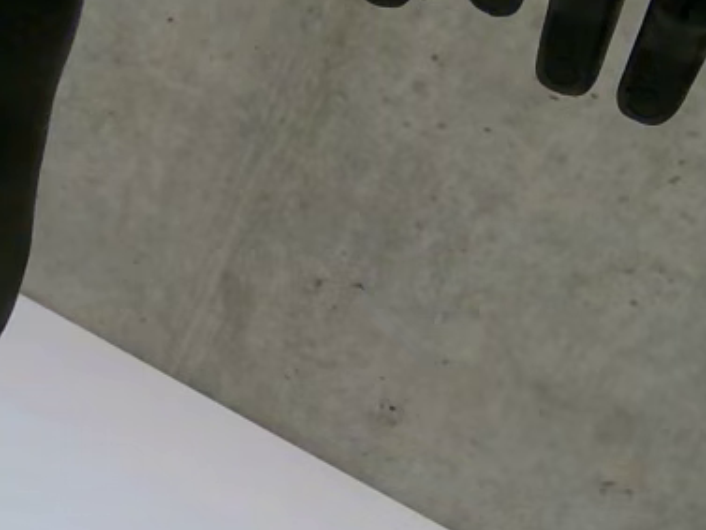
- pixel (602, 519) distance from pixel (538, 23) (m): 0.437
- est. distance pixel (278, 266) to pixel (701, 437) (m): 0.403
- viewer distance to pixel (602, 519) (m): 0.651
